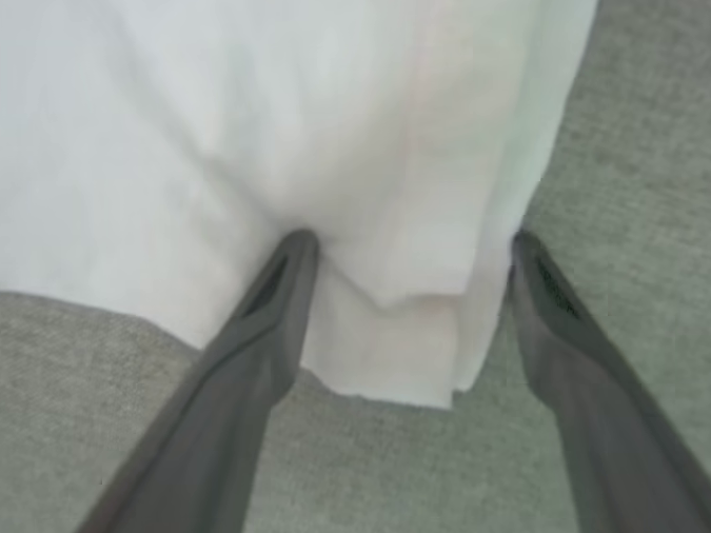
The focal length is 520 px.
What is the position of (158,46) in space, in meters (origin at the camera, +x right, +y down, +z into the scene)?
(-0.032, -0.036, 0.082)

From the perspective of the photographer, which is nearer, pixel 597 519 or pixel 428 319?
pixel 597 519

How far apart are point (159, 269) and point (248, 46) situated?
0.045m

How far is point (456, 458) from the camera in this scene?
116mm

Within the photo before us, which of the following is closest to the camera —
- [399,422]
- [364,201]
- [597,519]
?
[597,519]

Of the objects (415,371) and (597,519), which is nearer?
(597,519)

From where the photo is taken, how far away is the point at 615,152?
0.270ft

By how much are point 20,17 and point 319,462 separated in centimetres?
10.3

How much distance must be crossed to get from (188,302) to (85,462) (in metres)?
0.056

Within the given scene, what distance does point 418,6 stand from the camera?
7.5cm

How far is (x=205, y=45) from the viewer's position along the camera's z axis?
8.1cm

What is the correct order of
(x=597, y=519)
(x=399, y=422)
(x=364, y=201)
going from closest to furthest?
(x=597, y=519)
(x=364, y=201)
(x=399, y=422)

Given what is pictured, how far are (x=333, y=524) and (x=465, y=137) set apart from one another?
0.319 ft

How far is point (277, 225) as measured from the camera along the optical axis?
9.5 centimetres

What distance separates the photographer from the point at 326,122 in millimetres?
84

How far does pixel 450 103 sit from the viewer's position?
3.13 inches

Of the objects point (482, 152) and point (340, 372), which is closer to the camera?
point (482, 152)

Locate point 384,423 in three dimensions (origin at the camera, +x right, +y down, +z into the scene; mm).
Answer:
(6, 33, 113)

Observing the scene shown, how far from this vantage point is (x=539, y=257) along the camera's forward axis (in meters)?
0.088

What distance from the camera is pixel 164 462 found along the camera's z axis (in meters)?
0.065

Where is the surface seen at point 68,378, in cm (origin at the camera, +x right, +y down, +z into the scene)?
(-6.0, 2.3, 11.6)

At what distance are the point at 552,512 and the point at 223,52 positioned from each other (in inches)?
4.71

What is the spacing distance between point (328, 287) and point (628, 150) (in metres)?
0.059
